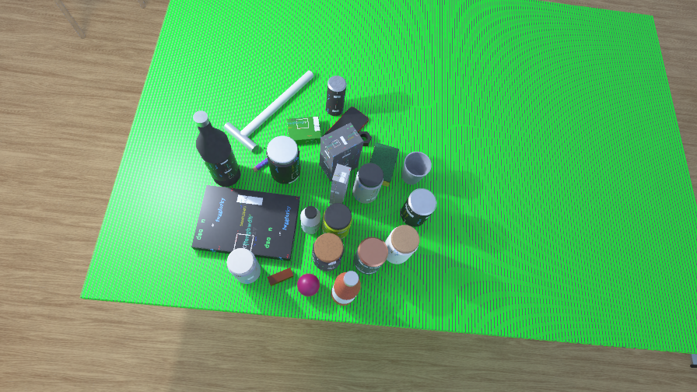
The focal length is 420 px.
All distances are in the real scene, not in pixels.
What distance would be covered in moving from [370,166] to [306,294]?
0.355 metres

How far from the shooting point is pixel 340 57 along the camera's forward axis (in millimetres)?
1345

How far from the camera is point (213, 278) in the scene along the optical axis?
107.0 cm

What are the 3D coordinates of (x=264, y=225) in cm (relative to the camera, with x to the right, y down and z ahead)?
(-21.8, 7.8, 110.0)

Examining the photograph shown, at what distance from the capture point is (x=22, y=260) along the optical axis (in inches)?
76.61

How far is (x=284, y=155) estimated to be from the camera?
105.7cm

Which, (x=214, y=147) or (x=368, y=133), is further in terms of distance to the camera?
(x=368, y=133)

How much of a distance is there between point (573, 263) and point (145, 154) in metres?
1.222

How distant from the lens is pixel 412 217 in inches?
43.26

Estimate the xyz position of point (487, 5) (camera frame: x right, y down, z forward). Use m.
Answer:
(0.486, -0.668, 1.478)

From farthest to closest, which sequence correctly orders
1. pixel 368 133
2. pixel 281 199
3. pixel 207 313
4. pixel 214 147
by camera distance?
1. pixel 207 313
2. pixel 368 133
3. pixel 281 199
4. pixel 214 147

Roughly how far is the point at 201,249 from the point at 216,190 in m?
0.158

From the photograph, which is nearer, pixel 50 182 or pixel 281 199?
pixel 281 199

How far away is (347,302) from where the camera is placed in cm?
100.7

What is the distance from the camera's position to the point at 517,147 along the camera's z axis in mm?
1283

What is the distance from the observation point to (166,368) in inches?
72.42

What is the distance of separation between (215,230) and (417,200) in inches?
20.52

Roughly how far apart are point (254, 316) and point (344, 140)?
3.942 ft

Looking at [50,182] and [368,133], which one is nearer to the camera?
[368,133]

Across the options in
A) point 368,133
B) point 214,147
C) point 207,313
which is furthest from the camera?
point 207,313

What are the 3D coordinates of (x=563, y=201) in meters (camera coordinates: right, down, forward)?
(0.627, 0.017, 1.231)

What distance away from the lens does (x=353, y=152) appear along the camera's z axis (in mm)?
1094

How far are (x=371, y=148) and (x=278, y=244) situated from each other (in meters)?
0.393
